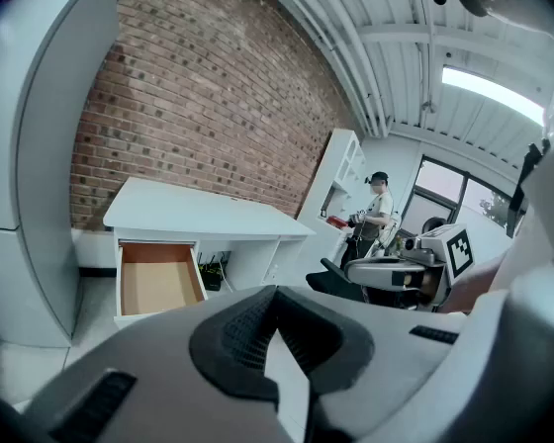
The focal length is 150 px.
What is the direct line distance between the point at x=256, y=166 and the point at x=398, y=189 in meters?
2.605 metres
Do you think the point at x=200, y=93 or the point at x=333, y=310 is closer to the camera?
the point at x=333, y=310
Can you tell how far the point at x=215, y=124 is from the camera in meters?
0.869 metres
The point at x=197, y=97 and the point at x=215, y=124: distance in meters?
0.216 metres
